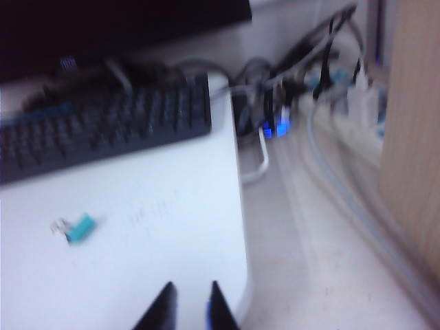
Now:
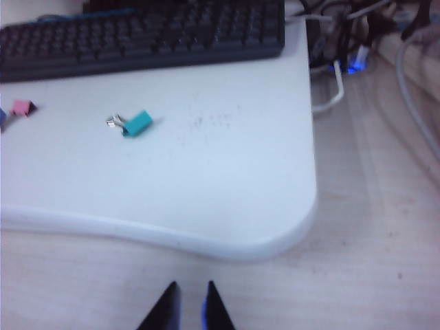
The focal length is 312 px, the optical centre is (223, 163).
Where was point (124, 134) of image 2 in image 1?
[69, 240]
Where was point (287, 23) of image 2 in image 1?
[213, 98]
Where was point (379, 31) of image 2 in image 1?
[296, 92]
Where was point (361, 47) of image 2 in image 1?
[283, 107]
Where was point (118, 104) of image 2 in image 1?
[62, 206]
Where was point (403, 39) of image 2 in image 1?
[315, 99]
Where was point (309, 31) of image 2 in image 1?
[234, 104]
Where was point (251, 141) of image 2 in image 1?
[190, 228]
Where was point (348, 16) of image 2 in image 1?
[266, 83]
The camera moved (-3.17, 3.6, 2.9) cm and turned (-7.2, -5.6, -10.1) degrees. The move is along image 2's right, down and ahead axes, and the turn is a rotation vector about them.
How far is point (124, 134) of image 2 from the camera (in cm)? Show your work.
Match in image 1: (69, 240)
Lens distortion: small
With the camera's turn undone = (69, 240) rotated by (7.2, 5.6, 10.1) degrees = (100, 174)
Parallax in y = 174 - 134 = 40 px
Pixels from centre = 174 - 163 = 11 px
Depth = (focal length × move down - pixels from centre × move ahead) / parallax = (312 × 3.6 - 11 × 2.9) / 40 = (1123.2 - 31.9) / 40 = 1091.3 / 40 = 27.3 cm
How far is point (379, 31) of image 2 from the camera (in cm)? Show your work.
Match in image 1: (296, 92)
Lens distortion: small
With the camera's turn undone = (296, 92) rotated by (7.2, 5.6, 10.1) degrees = (348, 64)
Parallax in y = 64 - 31 = 33 px
Pixels from centre = 64 - 163 = -99 px
Depth = (focal length × move down - pixels from centre × move ahead) / parallax = (312 × 3.6 - (-99) × 2.9) / 33 = (1123.2 - (-287.1)) / 33 = 1410.3 / 33 = 42.7 cm
